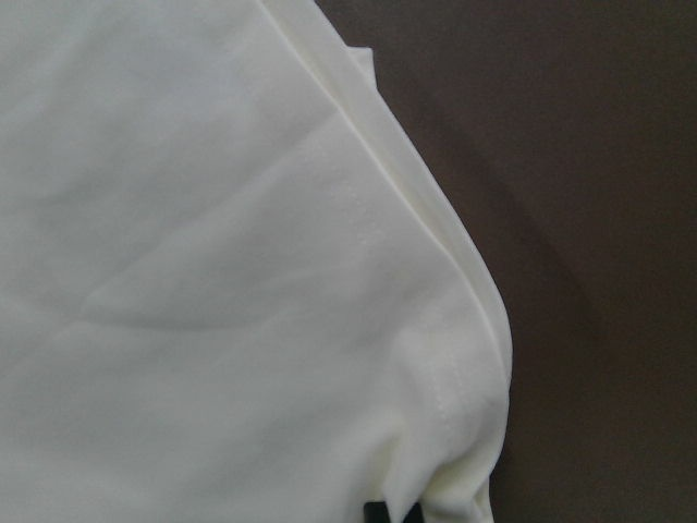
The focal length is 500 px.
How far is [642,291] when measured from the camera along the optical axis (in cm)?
16.5

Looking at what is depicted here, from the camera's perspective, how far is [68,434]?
176 millimetres

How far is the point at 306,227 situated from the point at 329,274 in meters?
0.018

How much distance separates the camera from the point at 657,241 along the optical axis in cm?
16.5

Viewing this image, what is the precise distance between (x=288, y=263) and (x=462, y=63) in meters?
0.091

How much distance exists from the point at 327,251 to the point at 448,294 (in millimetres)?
43

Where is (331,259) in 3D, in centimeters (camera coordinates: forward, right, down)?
(17.2, -0.6, 0.0)

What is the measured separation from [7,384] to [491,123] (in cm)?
19.2

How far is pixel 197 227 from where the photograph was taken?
0.177 metres

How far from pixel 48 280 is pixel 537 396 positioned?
0.173 metres

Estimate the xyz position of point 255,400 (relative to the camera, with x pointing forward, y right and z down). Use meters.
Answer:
(0.171, -0.032, 0.048)

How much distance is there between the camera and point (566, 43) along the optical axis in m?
0.171

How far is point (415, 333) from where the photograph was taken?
6.52 inches

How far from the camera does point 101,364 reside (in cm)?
17.6

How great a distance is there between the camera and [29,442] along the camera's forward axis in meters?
0.176

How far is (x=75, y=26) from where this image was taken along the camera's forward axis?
0.593 ft

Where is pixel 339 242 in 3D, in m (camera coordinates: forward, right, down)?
(0.171, -0.004, -0.006)

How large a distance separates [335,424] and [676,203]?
0.134 m
